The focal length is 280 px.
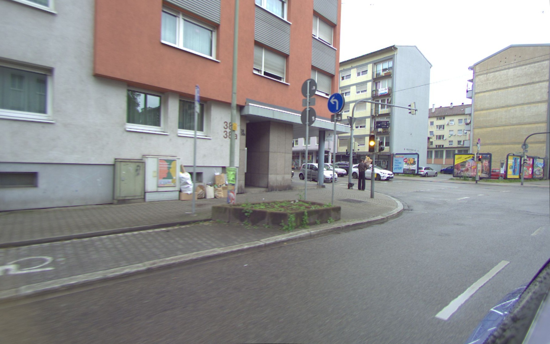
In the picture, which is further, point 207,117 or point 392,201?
point 392,201

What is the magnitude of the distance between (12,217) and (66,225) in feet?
5.61

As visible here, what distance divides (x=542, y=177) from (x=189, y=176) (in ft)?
155

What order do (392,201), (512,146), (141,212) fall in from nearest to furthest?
(141,212)
(392,201)
(512,146)

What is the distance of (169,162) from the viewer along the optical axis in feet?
31.1

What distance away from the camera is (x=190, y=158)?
10.3 meters

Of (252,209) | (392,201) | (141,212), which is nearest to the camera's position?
(252,209)

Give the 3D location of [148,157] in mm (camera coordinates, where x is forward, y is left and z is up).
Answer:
(9029, 3894, 331)

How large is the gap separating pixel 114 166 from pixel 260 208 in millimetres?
5021

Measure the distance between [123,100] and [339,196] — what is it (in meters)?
8.98

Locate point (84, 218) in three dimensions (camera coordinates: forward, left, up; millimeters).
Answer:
(6473, 4256, -1077)

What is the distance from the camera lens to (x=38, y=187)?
24.2 feet

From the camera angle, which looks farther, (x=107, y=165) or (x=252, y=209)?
(x=107, y=165)

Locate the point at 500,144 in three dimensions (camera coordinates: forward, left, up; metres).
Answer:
(44.74, -35.97, 3.60)

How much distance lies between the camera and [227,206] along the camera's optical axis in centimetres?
698

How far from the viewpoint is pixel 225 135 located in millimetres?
11339

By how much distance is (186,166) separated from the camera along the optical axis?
10.3 meters

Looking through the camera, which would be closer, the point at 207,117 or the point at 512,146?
the point at 207,117

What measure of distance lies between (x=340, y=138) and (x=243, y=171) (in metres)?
39.6

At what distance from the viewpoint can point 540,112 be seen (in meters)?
40.6

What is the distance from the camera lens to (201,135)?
10.5m

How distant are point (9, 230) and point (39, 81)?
4438mm

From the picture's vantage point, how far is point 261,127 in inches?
533
